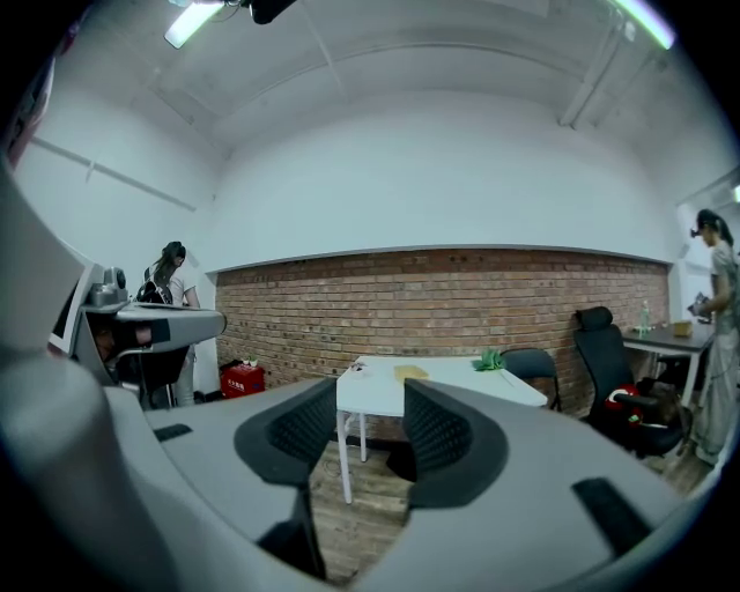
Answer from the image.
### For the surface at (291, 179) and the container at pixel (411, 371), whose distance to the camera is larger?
The surface at (291, 179).

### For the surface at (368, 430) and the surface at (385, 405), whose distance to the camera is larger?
The surface at (368, 430).

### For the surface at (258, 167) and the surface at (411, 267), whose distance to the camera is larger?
The surface at (258, 167).

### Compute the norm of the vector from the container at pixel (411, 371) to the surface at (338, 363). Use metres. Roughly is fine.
0.60 metres.

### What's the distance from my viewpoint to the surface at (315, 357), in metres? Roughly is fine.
1.20 metres.

